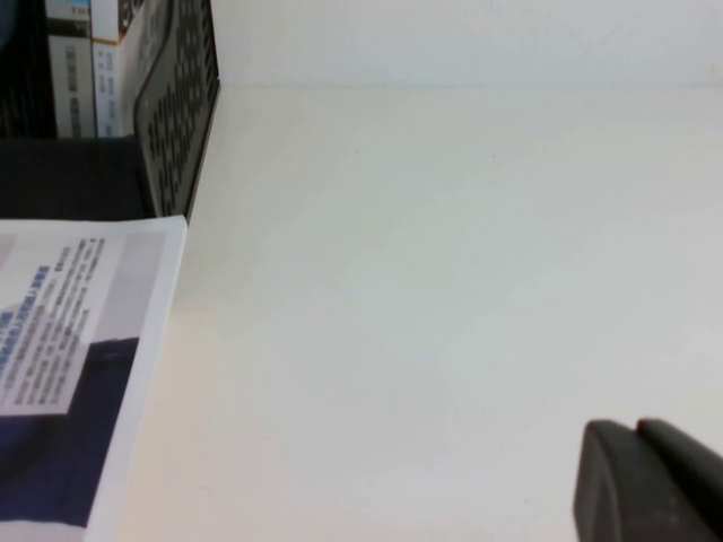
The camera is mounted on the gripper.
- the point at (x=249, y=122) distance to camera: 535 mm
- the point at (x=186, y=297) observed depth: 377 mm
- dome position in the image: not in this picture
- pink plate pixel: not visible
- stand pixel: (x=175, y=113)
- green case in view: no
